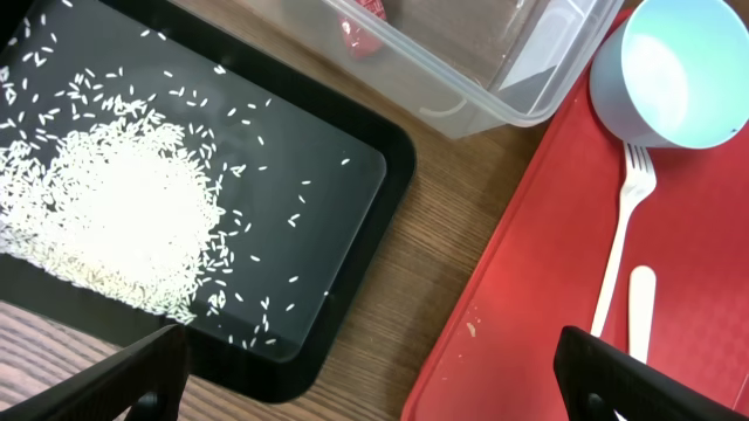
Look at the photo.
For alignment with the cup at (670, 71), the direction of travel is right.
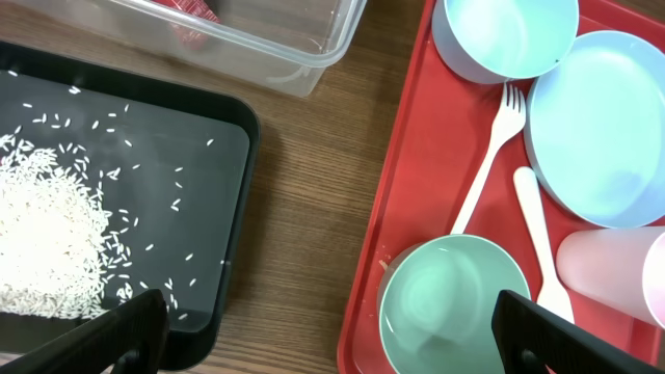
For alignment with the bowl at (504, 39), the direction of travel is right.
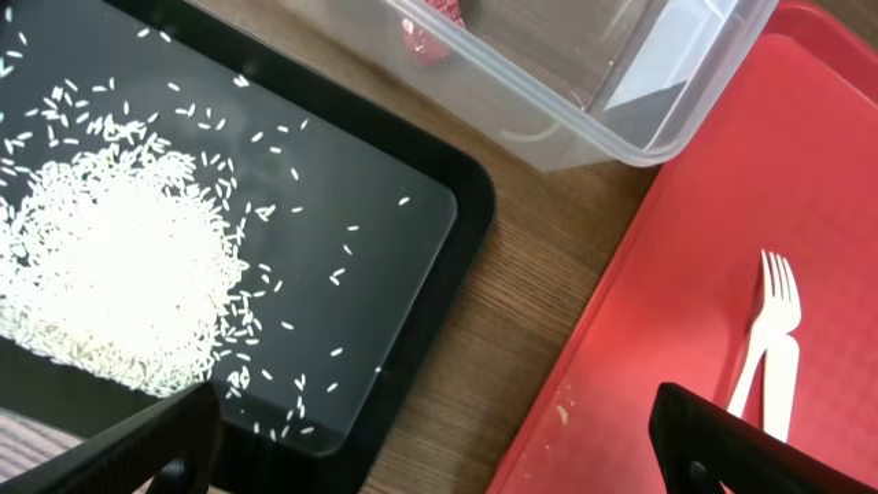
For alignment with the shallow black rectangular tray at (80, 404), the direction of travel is left.
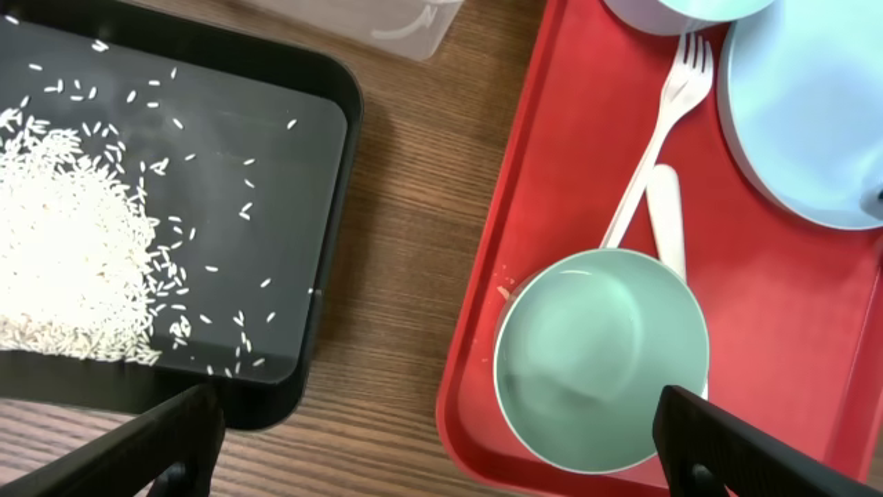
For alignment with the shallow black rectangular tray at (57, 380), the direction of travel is left.
